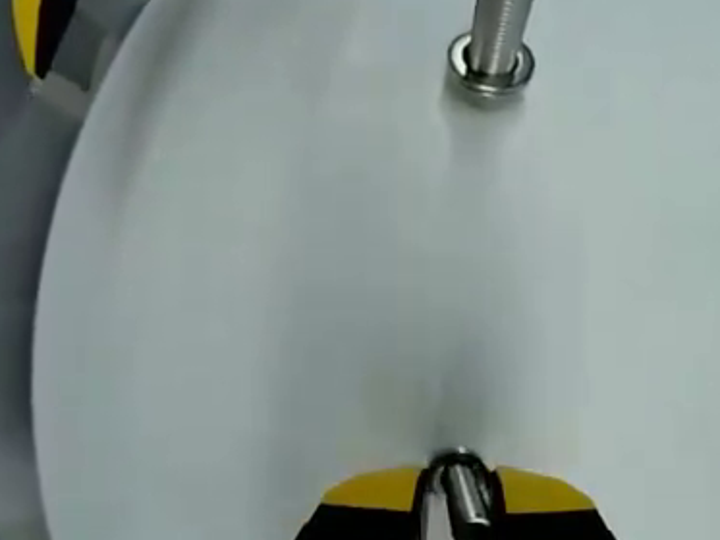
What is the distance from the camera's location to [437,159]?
0.156m

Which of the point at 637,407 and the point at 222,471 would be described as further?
the point at 222,471

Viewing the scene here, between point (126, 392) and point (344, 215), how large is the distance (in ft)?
0.407

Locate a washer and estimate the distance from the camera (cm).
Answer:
(491, 70), 14.3 cm

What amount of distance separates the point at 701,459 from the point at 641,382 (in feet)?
0.160

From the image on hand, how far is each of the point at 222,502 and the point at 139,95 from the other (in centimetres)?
21.1

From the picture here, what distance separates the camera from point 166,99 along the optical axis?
190 mm

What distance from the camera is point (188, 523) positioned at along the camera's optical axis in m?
0.139

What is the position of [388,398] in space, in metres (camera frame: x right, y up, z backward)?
(0.009, -0.045, -0.138)

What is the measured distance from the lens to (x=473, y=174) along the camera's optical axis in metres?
0.152

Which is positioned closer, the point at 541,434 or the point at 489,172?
the point at 541,434

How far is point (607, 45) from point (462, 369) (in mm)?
177

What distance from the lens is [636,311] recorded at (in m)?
0.129

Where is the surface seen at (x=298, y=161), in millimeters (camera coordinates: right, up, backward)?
(-27, 45, -165)

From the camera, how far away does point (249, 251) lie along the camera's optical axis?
159 millimetres

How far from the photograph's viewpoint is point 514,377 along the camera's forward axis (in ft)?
0.434

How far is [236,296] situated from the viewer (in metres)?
0.156

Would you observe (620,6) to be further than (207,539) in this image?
Yes

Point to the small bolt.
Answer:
[466,496]
